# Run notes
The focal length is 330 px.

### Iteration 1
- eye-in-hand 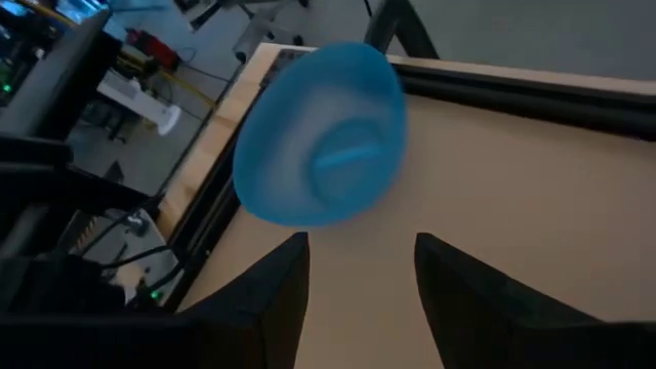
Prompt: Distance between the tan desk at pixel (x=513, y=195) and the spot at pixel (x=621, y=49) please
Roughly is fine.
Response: Around 122 centimetres.

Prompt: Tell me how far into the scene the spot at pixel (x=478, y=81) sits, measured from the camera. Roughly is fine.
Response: Around 26 centimetres.


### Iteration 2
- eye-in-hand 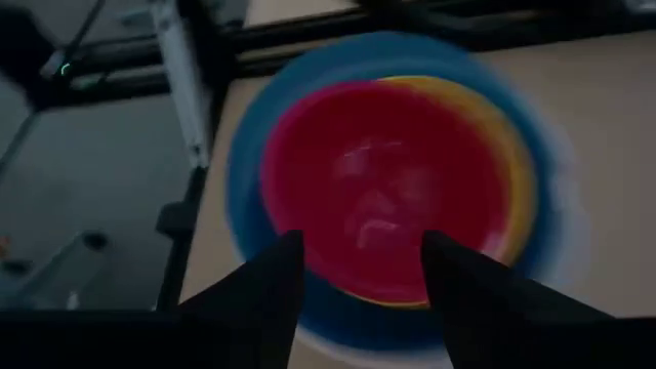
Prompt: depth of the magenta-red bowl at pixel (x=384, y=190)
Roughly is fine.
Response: Around 16 centimetres.


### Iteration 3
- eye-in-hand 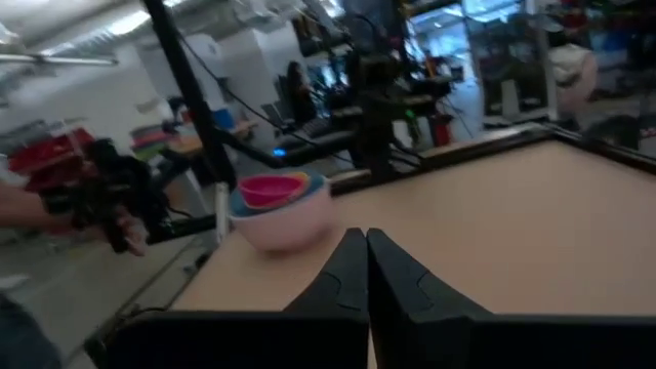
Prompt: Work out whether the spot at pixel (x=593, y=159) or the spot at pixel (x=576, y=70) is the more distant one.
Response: The spot at pixel (x=576, y=70).

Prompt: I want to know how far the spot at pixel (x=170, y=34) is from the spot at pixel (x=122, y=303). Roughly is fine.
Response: Around 197 centimetres.

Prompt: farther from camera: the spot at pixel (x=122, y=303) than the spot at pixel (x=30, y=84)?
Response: Nope.

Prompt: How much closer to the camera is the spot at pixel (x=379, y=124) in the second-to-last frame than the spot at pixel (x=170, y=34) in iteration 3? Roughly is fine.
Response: 51 centimetres.

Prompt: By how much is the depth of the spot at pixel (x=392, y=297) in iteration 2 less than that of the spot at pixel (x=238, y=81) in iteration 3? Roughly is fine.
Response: 355 centimetres.

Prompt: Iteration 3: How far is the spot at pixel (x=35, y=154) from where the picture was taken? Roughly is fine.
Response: Around 280 centimetres.

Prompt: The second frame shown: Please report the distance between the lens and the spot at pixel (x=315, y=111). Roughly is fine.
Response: Around 16 centimetres.

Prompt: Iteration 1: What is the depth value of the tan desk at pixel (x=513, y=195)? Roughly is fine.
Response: Around 22 centimetres.

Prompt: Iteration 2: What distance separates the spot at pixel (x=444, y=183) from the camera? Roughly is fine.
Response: Around 16 centimetres.

